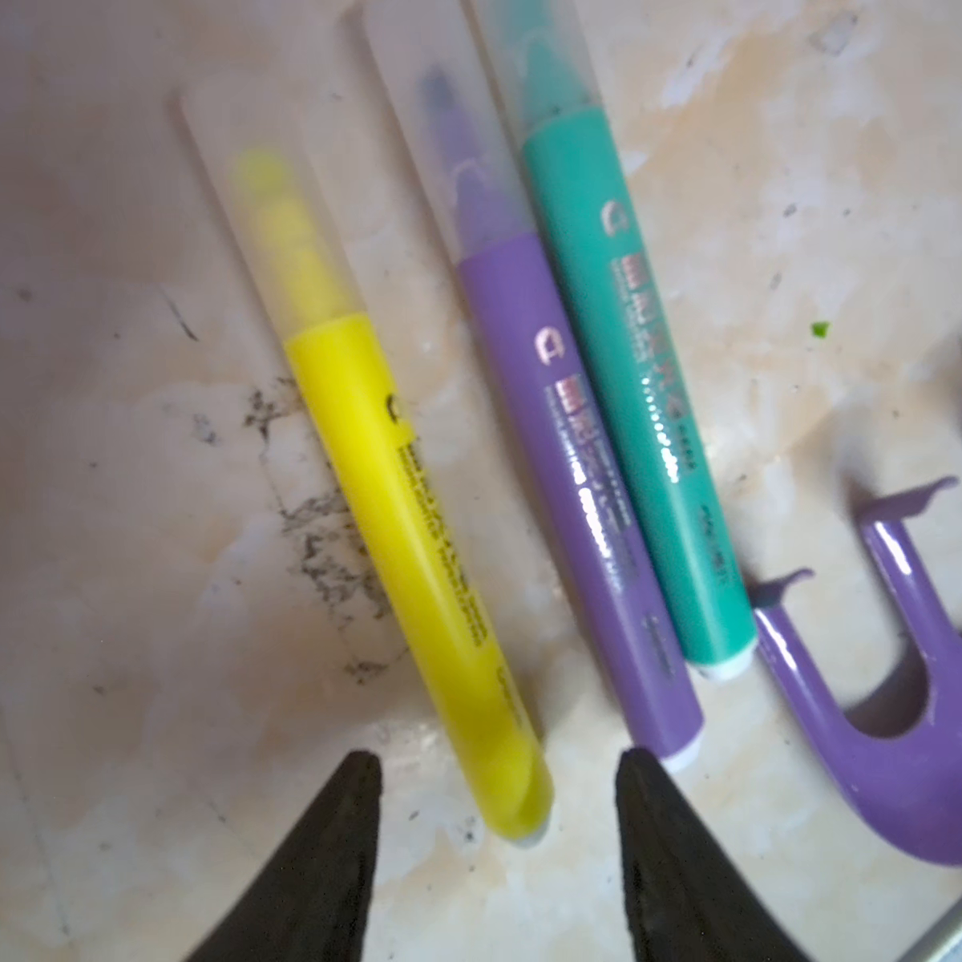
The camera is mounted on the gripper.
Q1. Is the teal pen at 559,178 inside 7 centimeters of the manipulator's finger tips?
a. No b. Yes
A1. a. No

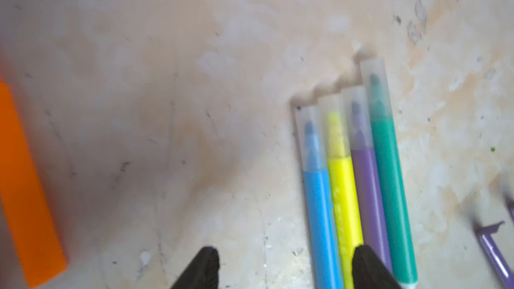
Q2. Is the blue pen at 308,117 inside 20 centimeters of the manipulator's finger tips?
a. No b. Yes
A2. b. Yes

